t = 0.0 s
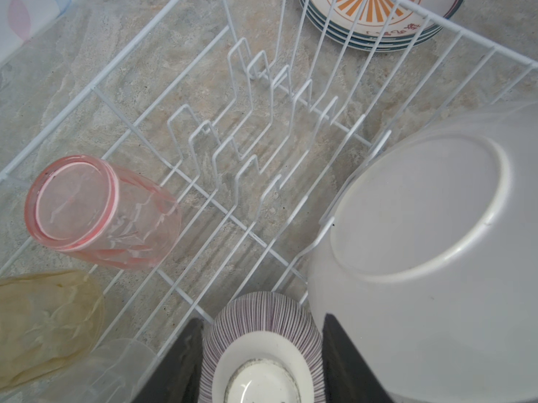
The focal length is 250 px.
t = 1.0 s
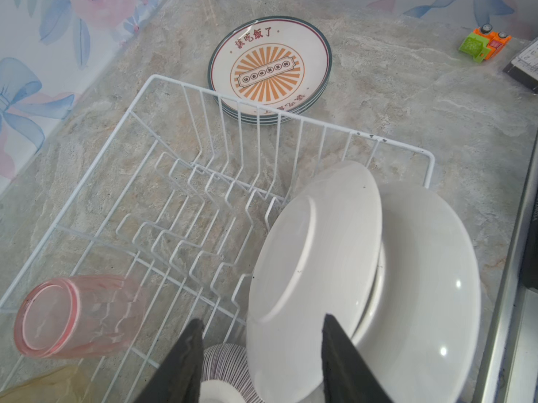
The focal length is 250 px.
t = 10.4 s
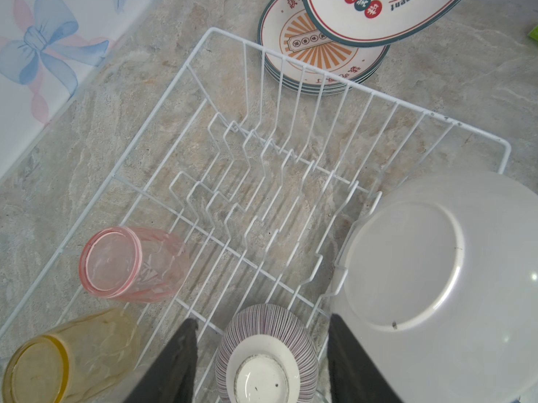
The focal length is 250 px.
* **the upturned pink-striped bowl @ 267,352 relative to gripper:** Right: 1.1 centimetres / down: 14.3 centimetres / forward: 8.1 centimetres.
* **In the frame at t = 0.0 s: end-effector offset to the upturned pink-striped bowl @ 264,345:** Right: 0.7 centimetres / down: 8.1 centimetres / forward: 4.8 centimetres.
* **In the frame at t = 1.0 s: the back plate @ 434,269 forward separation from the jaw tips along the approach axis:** 4.5 centimetres.
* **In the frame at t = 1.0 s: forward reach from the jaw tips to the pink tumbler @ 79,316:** 9.4 centimetres.
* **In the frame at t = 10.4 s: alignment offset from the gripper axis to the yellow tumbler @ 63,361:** Left: 17.0 centimetres / down: 13.6 centimetres.
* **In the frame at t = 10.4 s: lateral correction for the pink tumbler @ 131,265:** Left: 11.5 centimetres.
